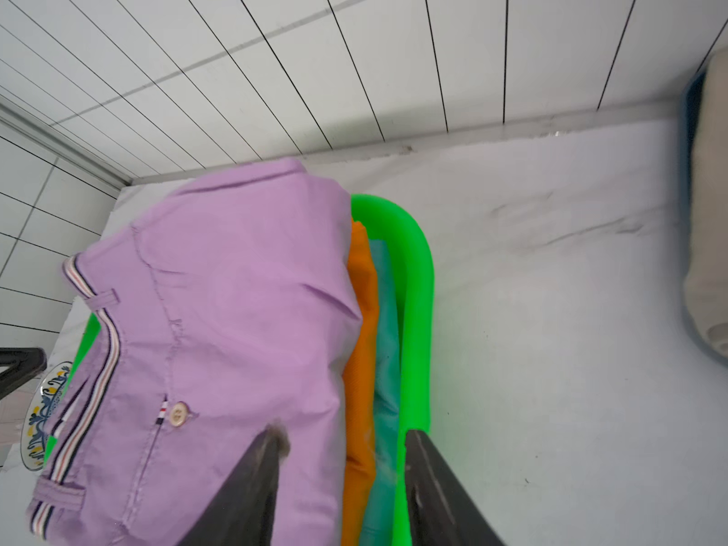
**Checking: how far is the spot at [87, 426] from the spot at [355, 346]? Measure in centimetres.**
about 23.3 cm

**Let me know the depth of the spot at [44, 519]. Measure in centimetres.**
about 20.6 cm

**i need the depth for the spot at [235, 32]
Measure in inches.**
about 11.6 in

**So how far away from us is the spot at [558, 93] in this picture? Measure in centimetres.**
about 28.9 cm

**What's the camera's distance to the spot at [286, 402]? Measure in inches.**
about 7.0 in

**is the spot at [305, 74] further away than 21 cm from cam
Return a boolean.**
true

